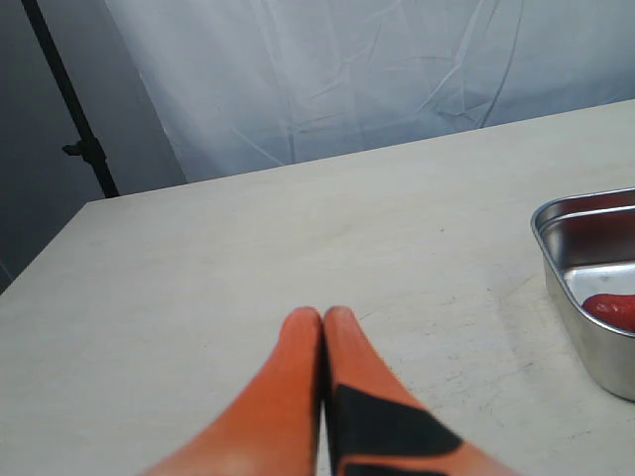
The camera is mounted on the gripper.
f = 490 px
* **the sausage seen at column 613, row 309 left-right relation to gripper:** right
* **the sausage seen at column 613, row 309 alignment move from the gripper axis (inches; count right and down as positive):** (8, 4)
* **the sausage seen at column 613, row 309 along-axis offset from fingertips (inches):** 7
